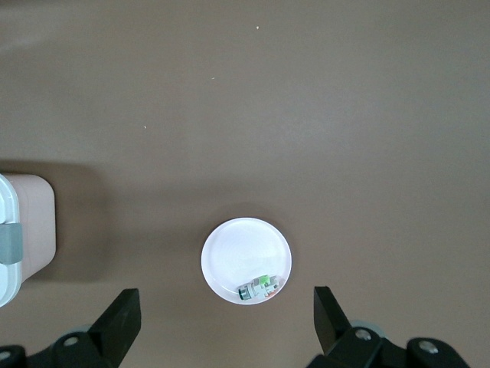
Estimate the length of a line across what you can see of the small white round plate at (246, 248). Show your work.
Real span: about 18.3 cm
Edge pixels: (201, 261), (291, 261)
Apparent span = 291 - 201 = 90 px
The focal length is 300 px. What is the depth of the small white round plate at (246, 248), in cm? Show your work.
Distance from the camera = focal length * real span / apparent span = 300 * 18.3 / 90 = 61.0 cm
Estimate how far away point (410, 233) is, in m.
0.605
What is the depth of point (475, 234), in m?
0.602
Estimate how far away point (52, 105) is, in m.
0.592
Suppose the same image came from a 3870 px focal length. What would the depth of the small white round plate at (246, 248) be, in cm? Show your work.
Distance from the camera = focal length * real span / apparent span = 3870 * 18.3 / 90 = 786.9 cm
